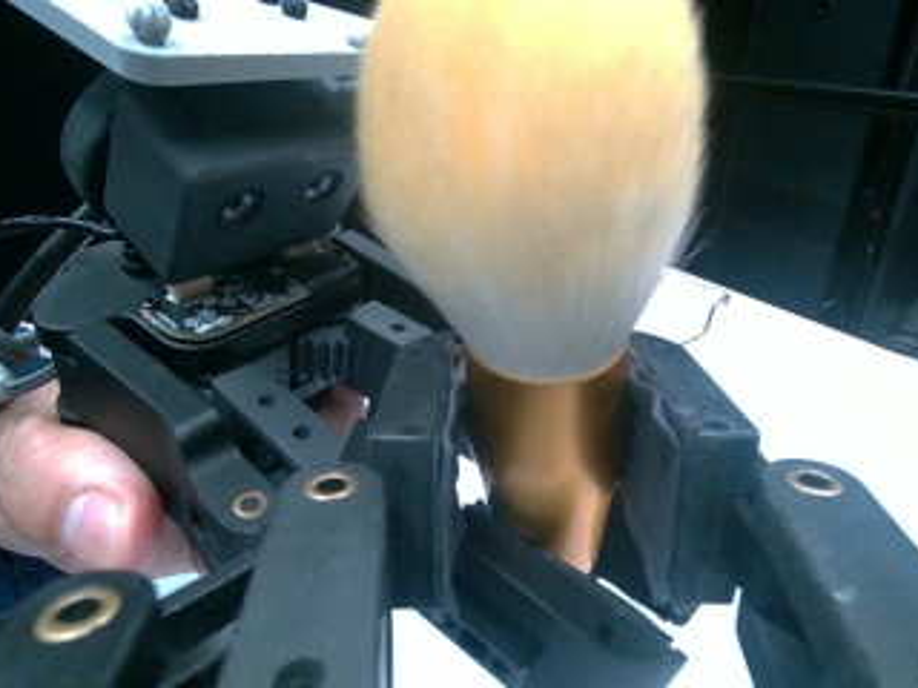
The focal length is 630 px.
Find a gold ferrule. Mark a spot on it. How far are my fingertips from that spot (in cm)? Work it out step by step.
Where the fingertips would meet: at (532, 380), depth ~ 11.2 cm
Gold ferrule: at (546, 428), depth ~ 8.6 cm
Forward = object depth - fingertip depth = 8.6 - 11.2 = -2.6 cm
Right of the fingertips ~ 0.0 cm
Down from the fingertips ~ 0.5 cm
Distance = sqrt(forward**2 + right**2 + down**2) = sqrt((-2.6)**2 + 0.0**2 + 0.5**2) = 2.6 cm
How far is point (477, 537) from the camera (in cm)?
8.8
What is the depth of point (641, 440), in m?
0.08
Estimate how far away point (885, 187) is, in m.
1.34
